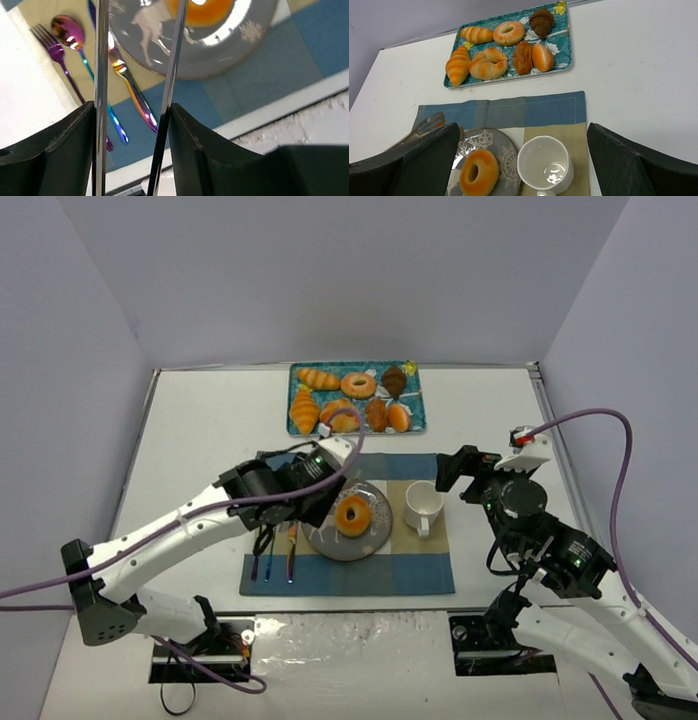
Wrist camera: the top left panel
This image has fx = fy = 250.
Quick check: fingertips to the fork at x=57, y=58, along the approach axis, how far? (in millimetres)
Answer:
171 mm along the approach axis.
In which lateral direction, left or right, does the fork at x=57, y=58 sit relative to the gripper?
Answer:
From what I can see, left.
